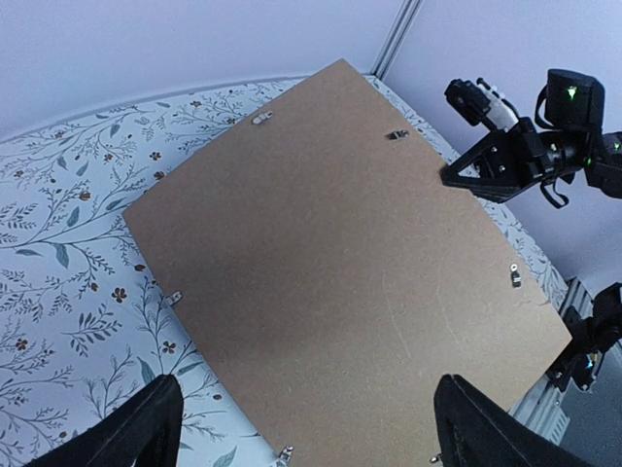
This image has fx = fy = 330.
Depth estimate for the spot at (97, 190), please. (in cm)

37.0 cm

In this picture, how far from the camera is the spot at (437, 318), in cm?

27.7 cm

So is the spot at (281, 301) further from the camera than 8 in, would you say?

Yes

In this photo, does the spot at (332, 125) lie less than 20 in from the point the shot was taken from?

Yes

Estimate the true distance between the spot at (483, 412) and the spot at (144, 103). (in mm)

591 mm

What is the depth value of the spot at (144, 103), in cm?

48.9 cm

